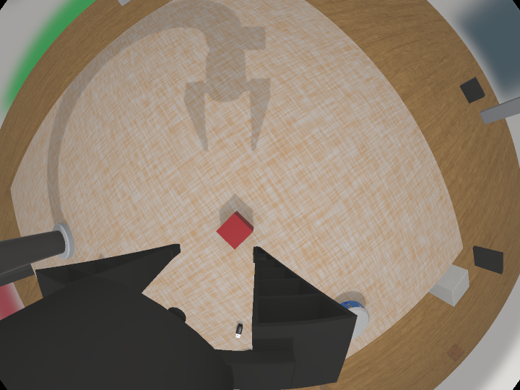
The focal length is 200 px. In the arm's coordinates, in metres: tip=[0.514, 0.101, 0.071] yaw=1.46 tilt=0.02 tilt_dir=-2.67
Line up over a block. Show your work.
Block: at (235, 230)
Where the gripper would land: (233, 227)
Gap right in the picture ≈ 0.003 m
Gap up in the picture ≈ -0.004 m
Picture right, in the arm's axes = (cos(yaw), sin(yaw)) = (cos(1.46), sin(1.46)) = (0.111, 0.994)
Picture up, in the arm's axes = (-sin(yaw), cos(yaw)) = (-0.994, 0.111)
Move = gap right × picture right + gap up × picture up = 0.003 × (0.111, 0.994) + (-0.004) × (-0.994, 0.111) = (0.004, 0.003) m
New position = tip + move = (0.514, 0.101) + (0.004, 0.003) = (0.518, 0.104) m
Distance to move = √(0.004² + 0.003²) = 0.005 m
Lined up before moving (within 0.02 m)? 0.005 < 0.02, so yes
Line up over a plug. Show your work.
Plug: at (239, 330)
Where the gripper would land: (233, 227)
Gap right in the picture ≈ -0.002 m
Gap up in the picture ≈ -0.203 m
Picture right, in the arm's axes = (cos(yaw), sin(yaw)) = (cos(1.46), sin(1.46)) = (0.111, 0.994)
Picture up, in the arm's axes = (-sin(yaw), cos(yaw)) = (-0.994, 0.111)
Move = gap right × picture right + gap up × picture up = -0.002 × (0.111, 0.994) + (-0.203) × (-0.994, 0.111) = (0.202, -0.025) m
New position = tip + move = (0.514, 0.101) + (0.202, -0.025) = (0.716, 0.076) m
Distance to move = √(0.202² + (-0.025)²) = 0.204 m
Lined up before moving (within 0.02 m)? 0.204 ≥ 0.02, so no
